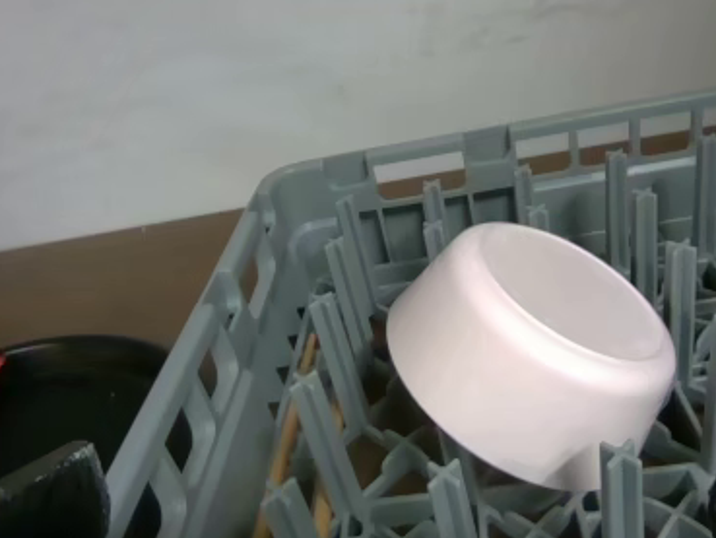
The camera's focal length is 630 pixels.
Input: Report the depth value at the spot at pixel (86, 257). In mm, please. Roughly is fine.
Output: 641
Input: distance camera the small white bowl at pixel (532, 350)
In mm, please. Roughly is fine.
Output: 211
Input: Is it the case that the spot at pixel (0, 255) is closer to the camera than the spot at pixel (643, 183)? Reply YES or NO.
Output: NO.
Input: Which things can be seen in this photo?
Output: An upturned white bowl, a grey plastic dish rack, thin wooden sticks and part of a round black pan or dish are in view.
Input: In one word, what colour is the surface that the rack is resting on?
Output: Brown
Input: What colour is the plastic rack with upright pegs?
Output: Bluish grey
